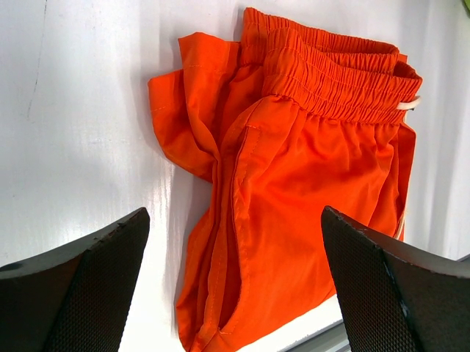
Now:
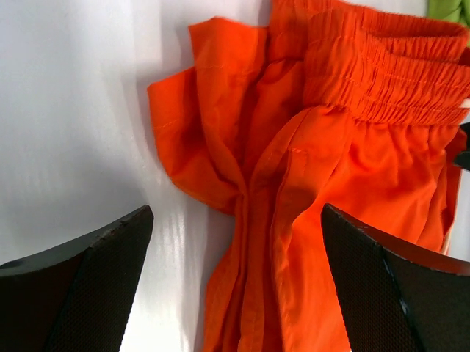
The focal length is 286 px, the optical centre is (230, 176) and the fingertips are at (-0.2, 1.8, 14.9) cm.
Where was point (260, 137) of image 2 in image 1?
[230, 120]
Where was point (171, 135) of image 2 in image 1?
[164, 116]
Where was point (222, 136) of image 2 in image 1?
[201, 118]
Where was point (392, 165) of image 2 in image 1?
[344, 154]
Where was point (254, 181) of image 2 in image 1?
[222, 149]
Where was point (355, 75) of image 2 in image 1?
[297, 75]
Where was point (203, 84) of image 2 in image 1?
[188, 79]
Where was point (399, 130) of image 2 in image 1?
[349, 126]
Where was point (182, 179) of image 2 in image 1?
[171, 149]
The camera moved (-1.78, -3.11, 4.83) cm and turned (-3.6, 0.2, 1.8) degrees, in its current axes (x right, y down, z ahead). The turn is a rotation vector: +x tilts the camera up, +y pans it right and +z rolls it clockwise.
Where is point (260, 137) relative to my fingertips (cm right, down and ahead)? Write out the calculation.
Match in image 1: (230, 120)
Lens distortion: small
Corrected for the turn = (230, 120) rotated by (3.6, -0.2, -1.8) degrees = (227, 101)
Disparity in y = 101 - 137 = -36 px
Pixels from centre = 101 - 176 = -75 px
Depth = (focal length * move down - pixels from centre * move ahead) / disparity = (286 * (-3.11) - (-75) * 4.83) / (-36) = (-889.46 - (-362.25)) / (-36) = -527.21 / (-36) = 14.6 cm
Right of the camera = (x - centre x) * depth / focal length = (260 - 230) * 14.6 / 286 = 1.5 cm
Down from the camera = (y - centre y) * depth / focal length = (137 - 176) * 14.6 / 286 = -2.0 cm
From the fingertips = (right, down, depth) - fingertips = (1.5, -2.0, 14.6) - (-0.2, 1.8, 14.9) = (1.7, -3.8, -0.3) cm
Between the fingers? no
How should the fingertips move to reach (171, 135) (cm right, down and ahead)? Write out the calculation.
Match in image 1: (164, 116)
Lens distortion: small
Corrected for the turn = (164, 116) rotated by (3.6, -0.2, -1.8) degrees = (160, 99)
Disparity in y = 99 - 135 = -36 px
Pixels from centre = 99 - 176 = -77 px
Depth = (focal length * move down - pixels from centre * move ahead) / disparity = (286 * (-3.11) - (-77) * 4.83) / (-36) = (-889.46 - (-371.91)) / (-36) = -517.55 / (-36) = 14.4 cm
Right of the camera = (x - centre x) * depth / focal length = (171 - 230) * 14.4 / 286 = -3.0 cm
Down from the camera = (y - centre y) * depth / focal length = (135 - 176) * 14.4 / 286 = -2.1 cm
From the fingertips = (right, down, depth) - fingertips = (-3.0, -2.1, 14.4) - (-0.2, 1.8, 14.9) = (-2.8, -3.9, -0.5) cm
Between the fingers? no
